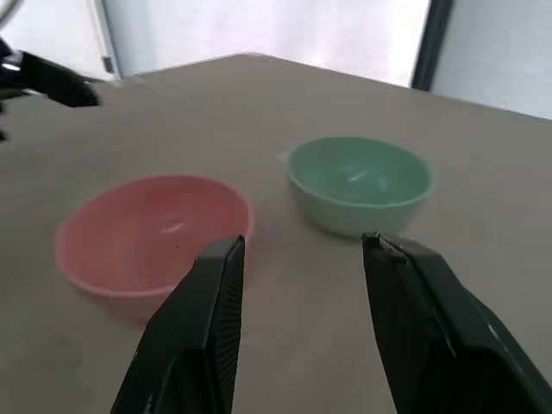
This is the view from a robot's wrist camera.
the surface at (176, 294) range from camera (m): 0.068
the surface at (404, 310) z distance from camera (m): 0.068
camera-to-surface at (167, 240) distance (m): 0.275
camera depth of the surface at (228, 195) (m): 0.270
